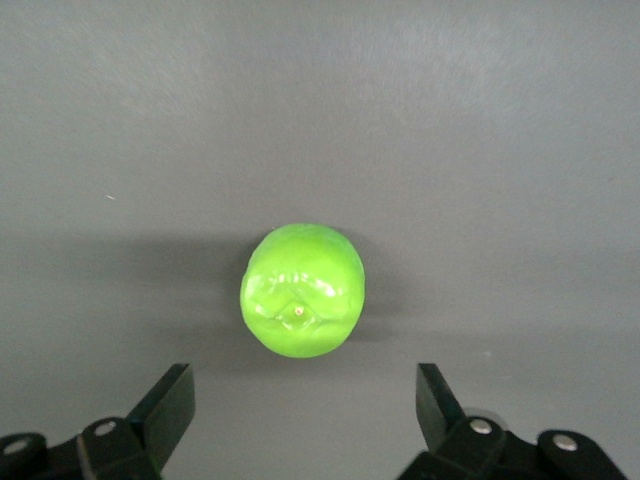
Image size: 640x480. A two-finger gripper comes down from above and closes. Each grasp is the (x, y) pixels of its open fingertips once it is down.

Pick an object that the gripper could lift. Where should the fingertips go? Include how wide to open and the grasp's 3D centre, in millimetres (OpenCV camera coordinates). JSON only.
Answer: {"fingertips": [[230, 274], [376, 301]], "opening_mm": 90, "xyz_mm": [-11, 28, 235]}

